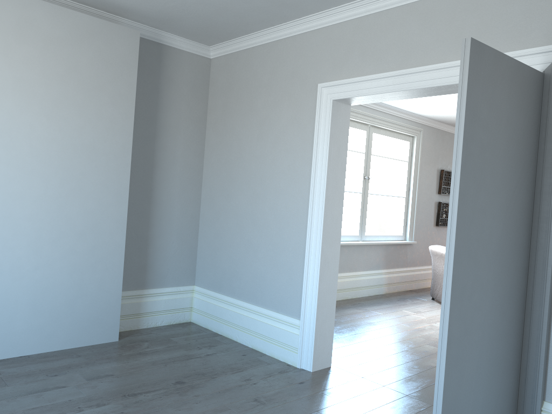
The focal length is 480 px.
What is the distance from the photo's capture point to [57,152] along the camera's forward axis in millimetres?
3602

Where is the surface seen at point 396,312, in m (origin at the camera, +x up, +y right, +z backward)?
(-1.34, 1.49, -5.91)

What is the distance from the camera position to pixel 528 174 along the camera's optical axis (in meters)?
2.50

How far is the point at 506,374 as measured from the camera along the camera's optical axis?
2.47 meters

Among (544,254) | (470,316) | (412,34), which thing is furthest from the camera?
(412,34)

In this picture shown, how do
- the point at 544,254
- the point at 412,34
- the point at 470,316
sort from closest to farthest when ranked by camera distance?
the point at 470,316 → the point at 544,254 → the point at 412,34

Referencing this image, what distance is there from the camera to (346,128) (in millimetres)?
3736

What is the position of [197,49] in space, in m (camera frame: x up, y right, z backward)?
(1.50, -0.77, -4.67)

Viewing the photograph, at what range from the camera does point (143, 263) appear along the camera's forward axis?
4.44 metres

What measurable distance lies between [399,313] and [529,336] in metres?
3.40

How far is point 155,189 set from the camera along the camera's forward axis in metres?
4.48

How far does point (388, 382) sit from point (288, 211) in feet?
4.94

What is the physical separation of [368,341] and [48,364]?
277 centimetres

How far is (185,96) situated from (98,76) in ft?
3.31

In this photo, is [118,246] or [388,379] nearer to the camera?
[388,379]

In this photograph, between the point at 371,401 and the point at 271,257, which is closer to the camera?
the point at 371,401

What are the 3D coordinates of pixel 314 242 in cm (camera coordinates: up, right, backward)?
(-29, 30, -366)

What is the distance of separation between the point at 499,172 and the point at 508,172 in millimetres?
85

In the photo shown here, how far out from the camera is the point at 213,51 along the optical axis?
4731 mm

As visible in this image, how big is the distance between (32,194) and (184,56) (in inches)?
77.3

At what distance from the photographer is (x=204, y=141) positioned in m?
4.82

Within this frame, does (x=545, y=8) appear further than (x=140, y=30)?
No

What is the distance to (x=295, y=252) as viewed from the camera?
12.6 feet
